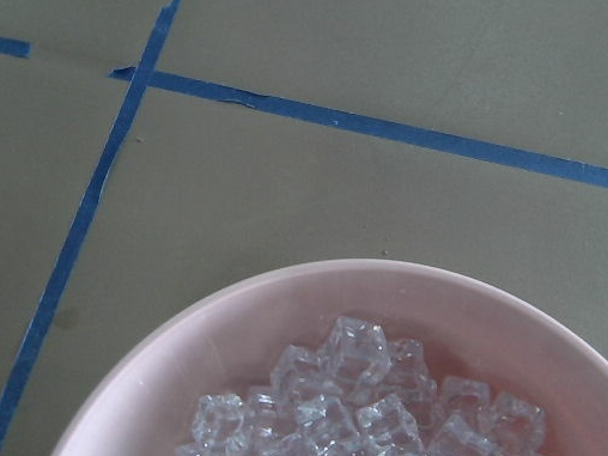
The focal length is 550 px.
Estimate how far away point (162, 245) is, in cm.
28.5
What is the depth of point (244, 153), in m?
0.29
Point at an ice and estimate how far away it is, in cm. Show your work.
Pixel: (388, 425)
Opposite edges: (377, 402), (402, 454)
Size in pixels = √((402 − 377)² + (454 − 402)²) = 58 px
Real size ≈ 2.1 cm
Depth = focal length × real size / size in pixels = 550 × 2.1 / 58 = 19.9 cm
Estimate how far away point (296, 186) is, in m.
0.29
